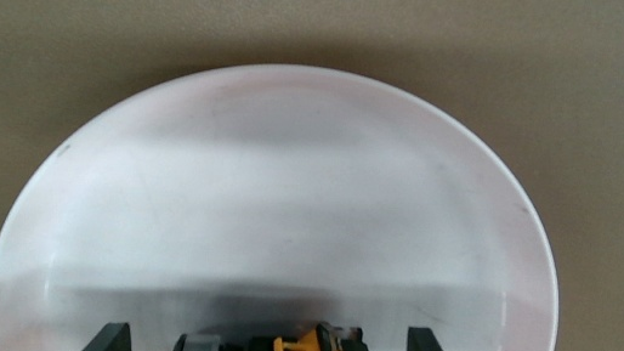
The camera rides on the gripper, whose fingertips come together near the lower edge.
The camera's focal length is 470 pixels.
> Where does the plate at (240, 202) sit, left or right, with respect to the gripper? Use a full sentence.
In the photo, the plate at (240, 202) is found to the left of the gripper.
